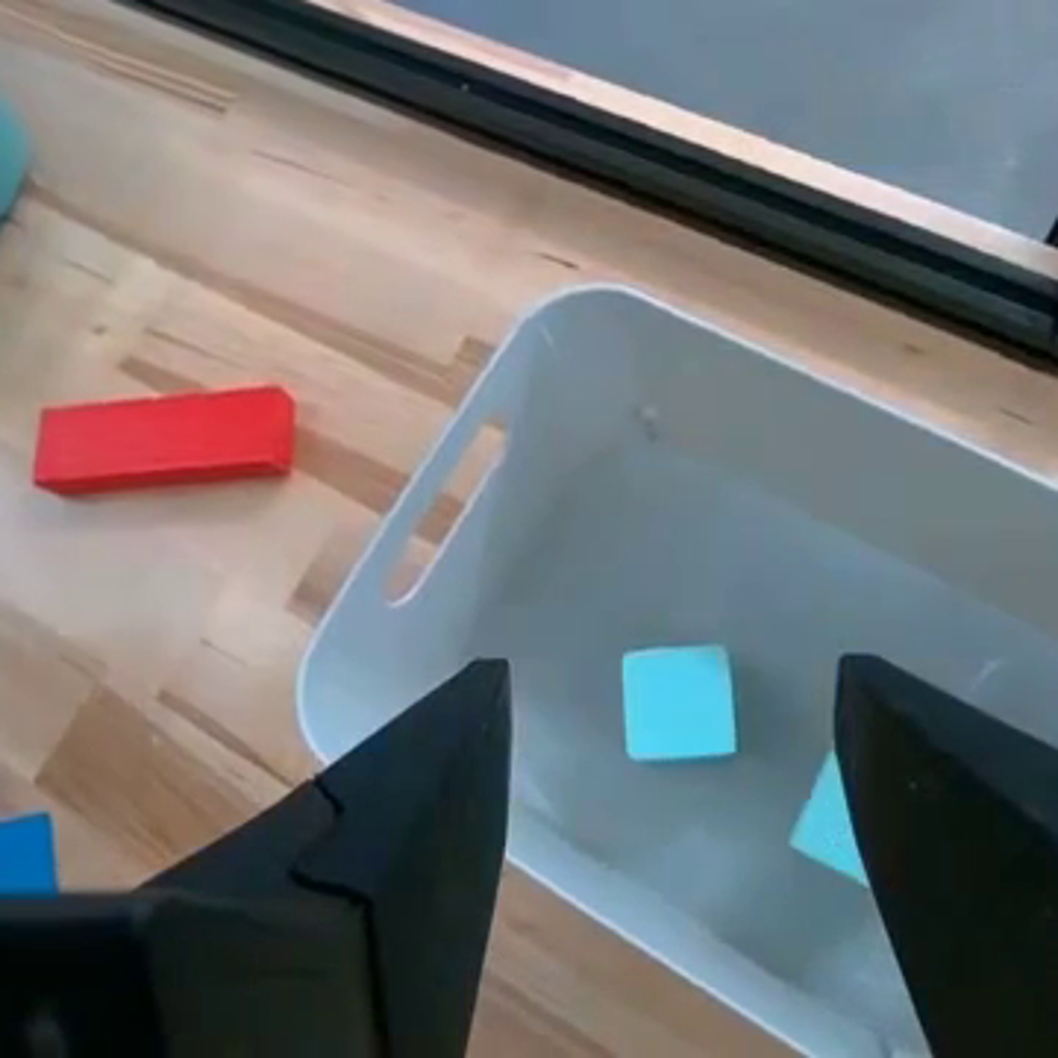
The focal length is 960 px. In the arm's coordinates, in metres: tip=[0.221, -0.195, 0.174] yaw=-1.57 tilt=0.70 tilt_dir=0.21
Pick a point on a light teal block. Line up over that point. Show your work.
Light teal block: at (821, 836)
Where the gripper would land: (738, 792)
Gap right in the image ~ 0.023 m
Gap up in the image ~ -0.013 m
Image right, in the arm's axes = (cos(yaw), sin(yaw)) = (cos(-1.57), sin(-1.57)) = (0.001, -1.000)
Image up, in the arm's axes = (-sin(yaw), cos(yaw)) = (1.000, 0.001)
Move = gap right * image right + gap up * image up = 0.023 * (0.001, -1.000) + (-0.013) * (1.000, 0.001) = (-0.013, -0.023) m
Goal = tip + move = (0.221, -0.195) + (-0.013, -0.023) = (0.208, -0.218) m
Distance to move = sqrt((-0.013)**2 + (-0.023)**2) = 0.026 m
Lined up before moving (within 0.02 m)? 0.026 >= 0.02, so no
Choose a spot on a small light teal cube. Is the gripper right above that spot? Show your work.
Small light teal cube: at (677, 677)
Where the gripper would land: (738, 792)
Gap right in the image ~ -0.014 m
Gap up in the image ~ 0.028 m
Image right, in the arm's axes = (cos(yaw), sin(yaw)) = (cos(-1.57), sin(-1.57)) = (0.001, -1.000)
Image up, in the arm's axes = (-sin(yaw), cos(yaw)) = (1.000, 0.001)
Move = gap right * image right + gap up * image up = -0.014 * (0.001, -1.000) + 0.028 * (1.000, 0.001) = (0.028, 0.014) m
Goal = tip + move = (0.221, -0.195) + (0.028, 0.014) = (0.249, -0.181) m
Distance to move = sqrt(0.028**2 + 0.014**2) = 0.031 m
Lined up (within 0.02 m)? 0.031 >= 0.02, so no
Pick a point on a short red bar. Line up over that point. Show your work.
Short red bar: at (195, 439)
Where the gripper would land: (738, 792)
Gap right in the image ~ -0.179 m
Gap up in the image ~ 0.117 m
Image right, in the arm's axes = (cos(yaw), sin(yaw)) = (cos(-1.57), sin(-1.57)) = (0.001, -1.000)
Image up, in the arm's axes = (-sin(yaw), cos(yaw)) = (1.000, 0.001)
Move = gap right * image right + gap up * image up = -0.179 * (0.001, -1.000) + 0.117 * (1.000, 0.001) = (0.117, 0.179) m
Goal = tip + move = (0.221, -0.195) + (0.117, 0.179) = (0.338, -0.016) m
Distance to move = sqrt(0.117**2 + 0.179**2) = 0.214 m
Lined up before moving (within 0.02 m)? 0.214 >= 0.02, so no
